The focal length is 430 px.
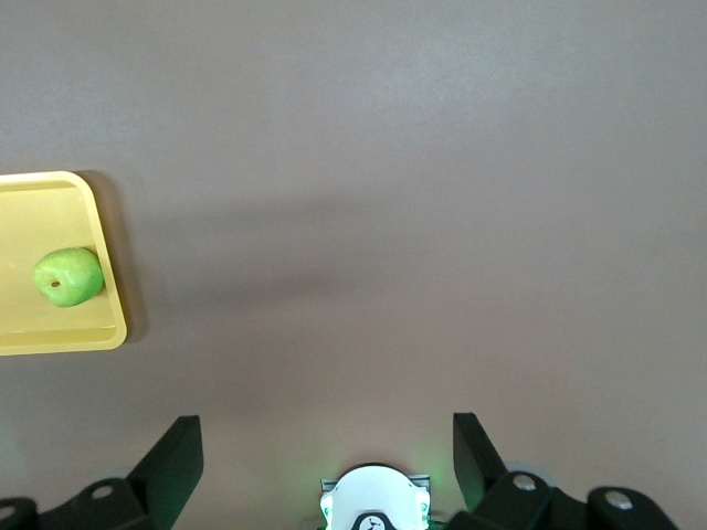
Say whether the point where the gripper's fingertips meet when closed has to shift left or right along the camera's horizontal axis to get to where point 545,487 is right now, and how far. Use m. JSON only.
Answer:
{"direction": "right", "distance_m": 0.057}

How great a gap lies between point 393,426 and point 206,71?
1.950ft

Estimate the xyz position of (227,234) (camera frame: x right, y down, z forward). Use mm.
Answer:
(-184, -46, 610)

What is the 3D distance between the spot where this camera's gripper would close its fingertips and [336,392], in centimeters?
54.1

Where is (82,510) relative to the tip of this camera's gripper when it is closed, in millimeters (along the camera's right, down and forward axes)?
(-52, -4, -67)

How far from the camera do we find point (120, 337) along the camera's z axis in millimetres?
637

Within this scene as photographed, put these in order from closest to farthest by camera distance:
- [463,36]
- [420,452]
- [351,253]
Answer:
[463,36] → [351,253] → [420,452]

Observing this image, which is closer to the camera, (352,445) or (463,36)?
(463,36)

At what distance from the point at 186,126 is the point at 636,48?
22.59 inches

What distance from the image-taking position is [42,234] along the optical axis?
2.010ft

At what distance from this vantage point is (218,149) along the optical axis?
0.573 meters

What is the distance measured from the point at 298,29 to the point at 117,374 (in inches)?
23.32

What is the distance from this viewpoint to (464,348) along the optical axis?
651mm

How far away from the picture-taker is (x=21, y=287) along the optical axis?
64.1 cm

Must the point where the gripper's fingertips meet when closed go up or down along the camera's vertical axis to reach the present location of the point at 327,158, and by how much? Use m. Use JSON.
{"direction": "up", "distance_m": 0.204}

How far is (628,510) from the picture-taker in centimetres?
9.1

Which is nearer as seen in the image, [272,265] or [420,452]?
[272,265]

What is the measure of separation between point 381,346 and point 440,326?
0.308ft

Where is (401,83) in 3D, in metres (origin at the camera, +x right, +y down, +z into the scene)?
(0.057, -0.231, 0.537)

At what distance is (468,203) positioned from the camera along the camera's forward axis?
1.908 ft

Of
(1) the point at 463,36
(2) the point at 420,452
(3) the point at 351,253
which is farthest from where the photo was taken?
(2) the point at 420,452

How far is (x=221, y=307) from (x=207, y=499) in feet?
1.270

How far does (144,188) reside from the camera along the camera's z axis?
0.593 meters

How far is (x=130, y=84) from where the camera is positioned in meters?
0.551

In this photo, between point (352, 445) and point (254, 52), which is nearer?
point (254, 52)

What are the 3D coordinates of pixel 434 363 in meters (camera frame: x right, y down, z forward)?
(0.121, 0.150, 0.661)

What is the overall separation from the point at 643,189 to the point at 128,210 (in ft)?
2.325
